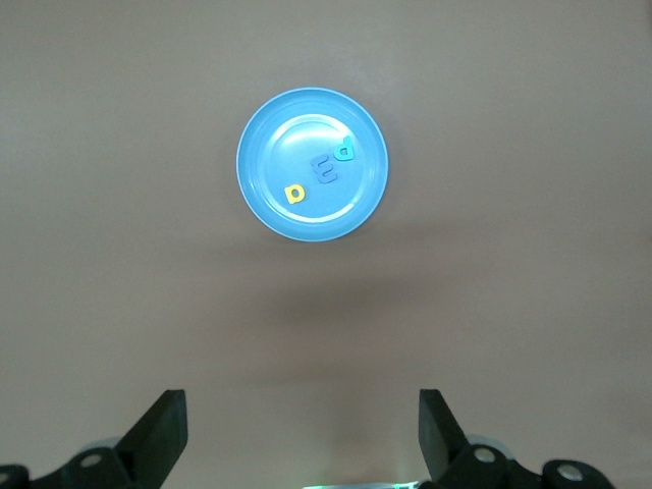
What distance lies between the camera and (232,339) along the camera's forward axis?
597 mm

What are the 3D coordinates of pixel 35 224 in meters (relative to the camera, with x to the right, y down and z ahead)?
(-0.421, -0.035, 0.561)

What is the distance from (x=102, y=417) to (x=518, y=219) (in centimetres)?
71.0

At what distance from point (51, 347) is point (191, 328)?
0.738 feet

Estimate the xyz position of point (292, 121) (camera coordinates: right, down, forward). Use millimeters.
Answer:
(-47, -166, 515)

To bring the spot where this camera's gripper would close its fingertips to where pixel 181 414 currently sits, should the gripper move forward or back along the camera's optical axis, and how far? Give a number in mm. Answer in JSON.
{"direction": "back", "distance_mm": 20}

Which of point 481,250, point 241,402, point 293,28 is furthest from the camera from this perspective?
point 241,402

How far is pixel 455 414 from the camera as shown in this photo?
0.619 metres

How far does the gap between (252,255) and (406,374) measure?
0.297 m

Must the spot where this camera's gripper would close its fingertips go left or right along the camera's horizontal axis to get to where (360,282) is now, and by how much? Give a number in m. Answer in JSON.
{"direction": "right", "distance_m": 0.055}

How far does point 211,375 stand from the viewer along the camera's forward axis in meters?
0.612

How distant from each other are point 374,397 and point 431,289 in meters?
0.195

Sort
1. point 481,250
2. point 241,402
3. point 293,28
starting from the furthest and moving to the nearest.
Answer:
1. point 241,402
2. point 481,250
3. point 293,28

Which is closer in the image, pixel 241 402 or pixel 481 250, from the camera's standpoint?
pixel 481 250

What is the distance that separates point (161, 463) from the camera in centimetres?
12.8

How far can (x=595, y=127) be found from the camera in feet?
1.695

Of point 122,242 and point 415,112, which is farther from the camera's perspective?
point 122,242

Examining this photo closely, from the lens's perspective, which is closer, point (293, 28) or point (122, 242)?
point (293, 28)

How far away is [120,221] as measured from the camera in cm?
55.7

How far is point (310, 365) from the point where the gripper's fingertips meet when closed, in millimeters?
456

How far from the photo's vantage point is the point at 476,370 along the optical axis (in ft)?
1.973

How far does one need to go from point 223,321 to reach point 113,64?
378mm

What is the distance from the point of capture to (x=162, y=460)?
0.419 ft

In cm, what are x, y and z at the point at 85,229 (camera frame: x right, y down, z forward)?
(-35.0, -2.8, 56.1)

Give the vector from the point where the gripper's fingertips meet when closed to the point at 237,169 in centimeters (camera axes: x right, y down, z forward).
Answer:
(-10.8, -16.5, 34.8)

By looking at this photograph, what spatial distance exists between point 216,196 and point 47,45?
0.283 m

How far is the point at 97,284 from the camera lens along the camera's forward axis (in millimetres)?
580
